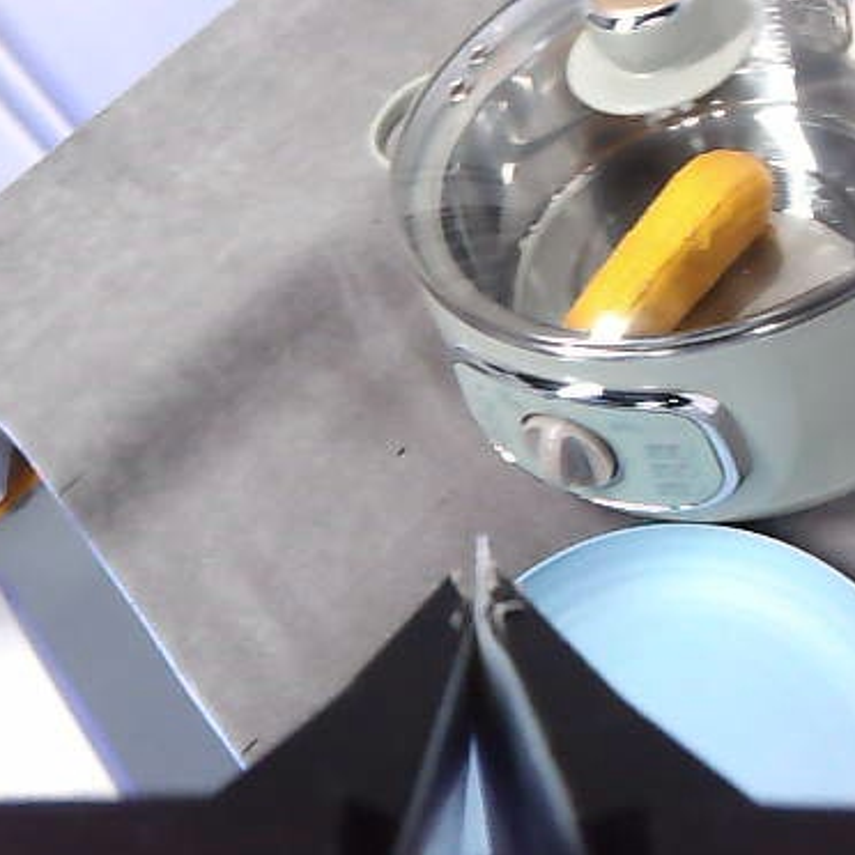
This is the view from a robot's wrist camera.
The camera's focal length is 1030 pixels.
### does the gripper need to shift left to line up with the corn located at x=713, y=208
No.

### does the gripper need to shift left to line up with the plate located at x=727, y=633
No.

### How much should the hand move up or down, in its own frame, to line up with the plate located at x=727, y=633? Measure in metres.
The gripper should go 0.165m down.

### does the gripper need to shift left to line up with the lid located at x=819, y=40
No.

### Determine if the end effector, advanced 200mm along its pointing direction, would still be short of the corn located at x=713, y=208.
Yes.

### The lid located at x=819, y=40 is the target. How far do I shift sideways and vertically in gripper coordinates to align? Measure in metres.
Shift 0.149m right and 0.054m up.

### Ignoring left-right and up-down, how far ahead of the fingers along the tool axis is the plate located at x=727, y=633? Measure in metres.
0.236m along the approach axis.

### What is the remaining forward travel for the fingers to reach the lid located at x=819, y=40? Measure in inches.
Around 14.3in to go.

